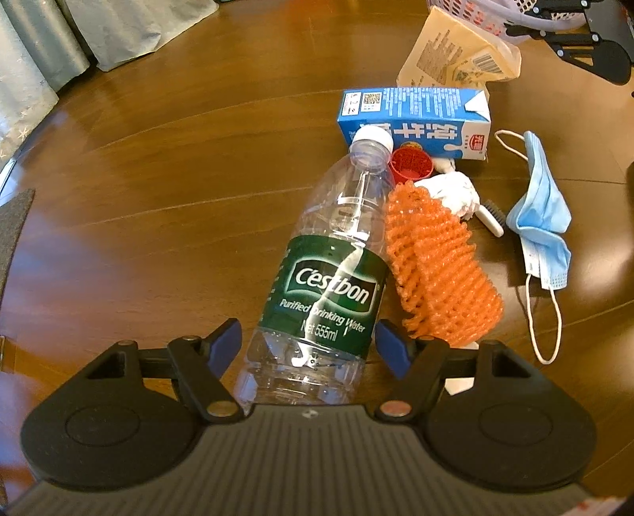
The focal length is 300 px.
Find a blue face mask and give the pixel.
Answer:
(543, 222)

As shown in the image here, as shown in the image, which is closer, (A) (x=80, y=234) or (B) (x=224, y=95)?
(A) (x=80, y=234)

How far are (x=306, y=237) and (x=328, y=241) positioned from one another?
0.50 inches

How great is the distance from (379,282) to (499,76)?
217 millimetres

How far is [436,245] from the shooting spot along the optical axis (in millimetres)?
156

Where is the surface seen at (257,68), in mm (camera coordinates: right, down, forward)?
(-75, -262, 356)

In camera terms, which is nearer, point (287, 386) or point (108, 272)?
point (287, 386)

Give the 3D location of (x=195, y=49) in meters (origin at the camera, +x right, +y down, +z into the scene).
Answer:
(-0.220, -0.390, 0.437)

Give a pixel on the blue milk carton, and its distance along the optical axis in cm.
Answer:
(416, 119), 19.6 cm

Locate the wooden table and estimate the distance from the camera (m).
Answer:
(159, 179), 0.285 m

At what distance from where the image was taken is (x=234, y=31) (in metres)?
0.449

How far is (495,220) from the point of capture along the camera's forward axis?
0.199m

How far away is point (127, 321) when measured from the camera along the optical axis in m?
0.220

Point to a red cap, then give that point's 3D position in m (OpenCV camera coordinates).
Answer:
(410, 165), at (0.081, -0.071, 0.222)

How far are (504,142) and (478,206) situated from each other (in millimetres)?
124

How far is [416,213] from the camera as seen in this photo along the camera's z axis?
15.7 cm

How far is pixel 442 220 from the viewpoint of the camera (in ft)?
0.551

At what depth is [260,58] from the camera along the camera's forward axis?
37.1cm

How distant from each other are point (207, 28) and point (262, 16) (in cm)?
12.9

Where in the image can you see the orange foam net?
(440,270)

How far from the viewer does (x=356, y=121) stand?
21.5cm

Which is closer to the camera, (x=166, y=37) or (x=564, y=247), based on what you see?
(x=564, y=247)

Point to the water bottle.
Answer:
(333, 278)
